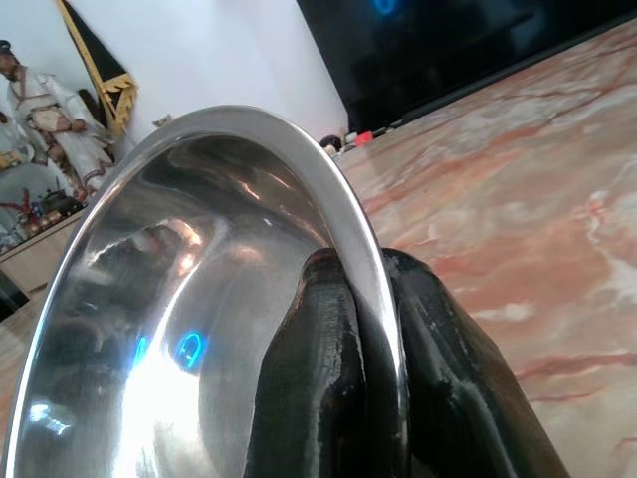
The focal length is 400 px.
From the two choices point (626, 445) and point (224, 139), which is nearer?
point (224, 139)

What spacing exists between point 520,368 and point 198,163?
0.614 ft

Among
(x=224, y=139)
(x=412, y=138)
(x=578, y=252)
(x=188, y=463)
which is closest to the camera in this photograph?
(x=224, y=139)

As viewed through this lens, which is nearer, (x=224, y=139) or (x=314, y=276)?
(x=314, y=276)

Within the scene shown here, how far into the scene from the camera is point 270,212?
141mm

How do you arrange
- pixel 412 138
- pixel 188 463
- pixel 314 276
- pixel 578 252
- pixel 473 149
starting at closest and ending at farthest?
pixel 314 276
pixel 188 463
pixel 578 252
pixel 473 149
pixel 412 138

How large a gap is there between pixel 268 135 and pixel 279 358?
0.060 metres

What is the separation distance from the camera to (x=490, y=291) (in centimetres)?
26.8

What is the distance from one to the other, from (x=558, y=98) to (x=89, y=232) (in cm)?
57.2

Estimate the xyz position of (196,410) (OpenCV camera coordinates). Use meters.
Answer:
(-0.048, 0.069, 0.160)

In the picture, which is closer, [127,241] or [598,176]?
[127,241]

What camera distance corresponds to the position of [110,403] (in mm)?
174

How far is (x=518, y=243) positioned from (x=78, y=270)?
0.926ft

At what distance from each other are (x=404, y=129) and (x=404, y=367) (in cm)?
80.4

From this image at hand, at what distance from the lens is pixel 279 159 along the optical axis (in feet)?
0.325

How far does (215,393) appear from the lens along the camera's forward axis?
0.507ft

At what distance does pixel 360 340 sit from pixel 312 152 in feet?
0.144

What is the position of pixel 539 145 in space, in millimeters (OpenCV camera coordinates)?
(237, -97, 423)

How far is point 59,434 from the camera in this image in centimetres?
16.4

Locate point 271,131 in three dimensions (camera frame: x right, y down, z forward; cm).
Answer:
(-1.2, -2.7, 10.2)

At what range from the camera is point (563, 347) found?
20.6 cm

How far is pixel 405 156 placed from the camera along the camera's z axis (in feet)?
2.104

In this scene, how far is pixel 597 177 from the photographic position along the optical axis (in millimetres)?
318
